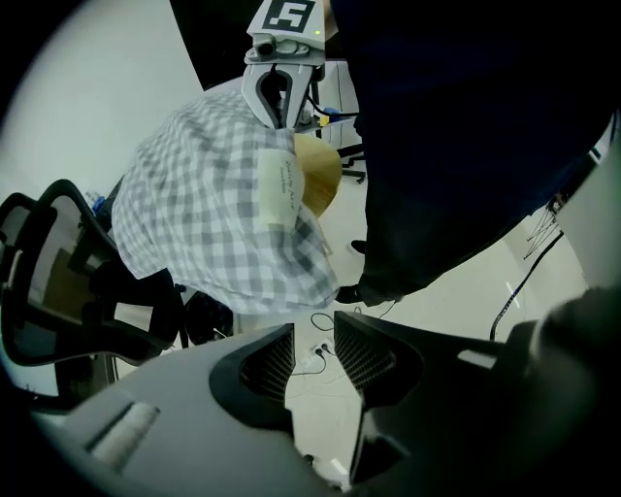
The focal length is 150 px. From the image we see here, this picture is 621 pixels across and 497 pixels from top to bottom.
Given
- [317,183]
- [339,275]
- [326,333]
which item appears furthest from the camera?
[339,275]

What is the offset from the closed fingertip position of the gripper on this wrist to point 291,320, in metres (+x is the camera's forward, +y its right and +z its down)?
(0.686, -0.129, 0.392)

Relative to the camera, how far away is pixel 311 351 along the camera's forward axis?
2.304ft

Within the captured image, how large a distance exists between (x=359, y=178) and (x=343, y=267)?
957 mm

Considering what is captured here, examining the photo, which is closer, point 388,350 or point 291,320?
point 388,350

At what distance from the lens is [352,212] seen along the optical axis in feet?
3.788

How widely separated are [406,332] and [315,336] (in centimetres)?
81.8

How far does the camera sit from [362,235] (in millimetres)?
1041

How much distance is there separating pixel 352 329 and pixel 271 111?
246 mm

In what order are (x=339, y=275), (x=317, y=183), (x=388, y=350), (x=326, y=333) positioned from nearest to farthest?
1. (x=388, y=350)
2. (x=317, y=183)
3. (x=326, y=333)
4. (x=339, y=275)

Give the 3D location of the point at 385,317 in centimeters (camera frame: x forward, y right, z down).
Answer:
(75.0, 42.7, 42.7)

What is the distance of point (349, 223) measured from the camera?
109.9cm

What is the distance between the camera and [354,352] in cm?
9.4

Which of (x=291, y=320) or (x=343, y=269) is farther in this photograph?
(x=343, y=269)

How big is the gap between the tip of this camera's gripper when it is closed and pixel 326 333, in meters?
0.782

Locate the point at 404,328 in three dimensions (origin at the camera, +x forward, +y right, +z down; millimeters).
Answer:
(77, 58, 53)

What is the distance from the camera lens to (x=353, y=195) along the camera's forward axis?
1247mm

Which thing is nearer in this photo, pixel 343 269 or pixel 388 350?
pixel 388 350

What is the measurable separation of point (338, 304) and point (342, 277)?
0.566 ft

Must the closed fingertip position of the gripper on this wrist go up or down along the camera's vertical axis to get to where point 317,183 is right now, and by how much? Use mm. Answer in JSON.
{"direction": "up", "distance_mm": 190}

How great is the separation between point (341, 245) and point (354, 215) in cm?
29.3

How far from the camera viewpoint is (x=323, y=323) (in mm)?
777

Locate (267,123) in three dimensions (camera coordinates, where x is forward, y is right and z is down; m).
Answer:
(0.147, -0.056, -0.150)

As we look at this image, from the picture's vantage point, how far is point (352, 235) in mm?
1047

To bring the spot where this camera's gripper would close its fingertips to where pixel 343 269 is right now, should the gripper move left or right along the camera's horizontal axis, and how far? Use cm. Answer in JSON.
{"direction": "right", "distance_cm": 19.7}

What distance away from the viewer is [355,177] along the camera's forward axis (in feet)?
4.511

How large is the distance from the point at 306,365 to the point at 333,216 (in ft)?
3.349
